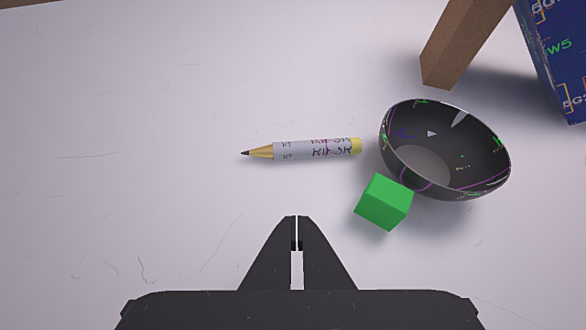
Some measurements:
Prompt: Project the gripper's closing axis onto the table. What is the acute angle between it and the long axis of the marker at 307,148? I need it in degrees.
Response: roughly 9 deg

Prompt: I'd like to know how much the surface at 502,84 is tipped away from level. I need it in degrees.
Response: roughly 0 deg

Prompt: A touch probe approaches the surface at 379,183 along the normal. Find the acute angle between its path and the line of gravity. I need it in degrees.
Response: roughly 0 deg

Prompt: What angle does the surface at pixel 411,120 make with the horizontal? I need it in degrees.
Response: roughly 59 deg

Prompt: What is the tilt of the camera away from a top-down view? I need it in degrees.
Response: roughly 37 deg

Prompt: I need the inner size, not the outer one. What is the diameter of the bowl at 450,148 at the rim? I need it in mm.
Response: roughly 106 mm

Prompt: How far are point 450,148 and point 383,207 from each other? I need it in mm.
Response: roughly 128 mm

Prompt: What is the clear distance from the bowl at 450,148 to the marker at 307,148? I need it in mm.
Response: roughly 16 mm

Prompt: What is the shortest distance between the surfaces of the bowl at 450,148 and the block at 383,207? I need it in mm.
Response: roughly 7 mm

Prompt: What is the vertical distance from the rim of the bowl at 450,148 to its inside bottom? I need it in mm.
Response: roughly 42 mm

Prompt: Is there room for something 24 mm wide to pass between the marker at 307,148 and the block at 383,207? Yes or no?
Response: yes

